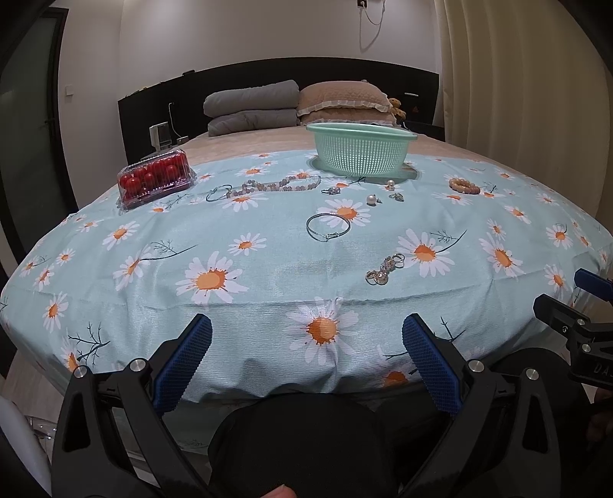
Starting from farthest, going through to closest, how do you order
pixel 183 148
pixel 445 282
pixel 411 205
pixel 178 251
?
1. pixel 183 148
2. pixel 411 205
3. pixel 178 251
4. pixel 445 282

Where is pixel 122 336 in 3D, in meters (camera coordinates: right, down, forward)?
(-0.156, 0.074, 0.144)

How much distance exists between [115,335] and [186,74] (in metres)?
2.184

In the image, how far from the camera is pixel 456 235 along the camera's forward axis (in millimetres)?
227

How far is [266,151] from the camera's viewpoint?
580 mm

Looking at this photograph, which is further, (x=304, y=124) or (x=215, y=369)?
(x=304, y=124)

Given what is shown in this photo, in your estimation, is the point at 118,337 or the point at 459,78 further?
the point at 459,78

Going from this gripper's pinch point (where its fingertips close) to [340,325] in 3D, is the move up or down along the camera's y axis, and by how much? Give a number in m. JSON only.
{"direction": "down", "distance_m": 0.020}

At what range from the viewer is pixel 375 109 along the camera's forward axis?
1381 millimetres

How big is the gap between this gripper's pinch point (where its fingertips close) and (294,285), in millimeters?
56

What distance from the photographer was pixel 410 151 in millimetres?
581

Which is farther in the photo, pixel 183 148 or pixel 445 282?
pixel 183 148

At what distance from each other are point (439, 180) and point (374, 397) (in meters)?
0.382

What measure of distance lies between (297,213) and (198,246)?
0.114m

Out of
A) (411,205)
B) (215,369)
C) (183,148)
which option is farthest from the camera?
(183,148)

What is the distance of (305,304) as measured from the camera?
0.560 feet

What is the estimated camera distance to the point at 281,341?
0.507ft

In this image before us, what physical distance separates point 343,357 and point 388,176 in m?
0.326

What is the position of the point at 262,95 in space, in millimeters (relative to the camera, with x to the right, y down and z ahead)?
(-280, -995, 1271)

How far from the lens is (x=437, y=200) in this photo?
288 mm

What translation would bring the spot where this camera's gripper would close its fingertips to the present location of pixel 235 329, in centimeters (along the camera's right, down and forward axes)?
(-5.0, 2.2, 2.6)

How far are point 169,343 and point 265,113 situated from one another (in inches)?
62.07

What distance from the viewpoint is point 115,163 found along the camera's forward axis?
60.50 inches

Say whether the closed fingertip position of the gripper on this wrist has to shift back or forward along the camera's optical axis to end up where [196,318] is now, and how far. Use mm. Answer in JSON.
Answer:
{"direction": "back", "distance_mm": 34}

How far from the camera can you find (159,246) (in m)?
0.226

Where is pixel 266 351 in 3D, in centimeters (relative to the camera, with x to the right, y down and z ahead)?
(-2.7, 7.0, 15.0)

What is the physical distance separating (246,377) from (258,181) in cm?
30.2
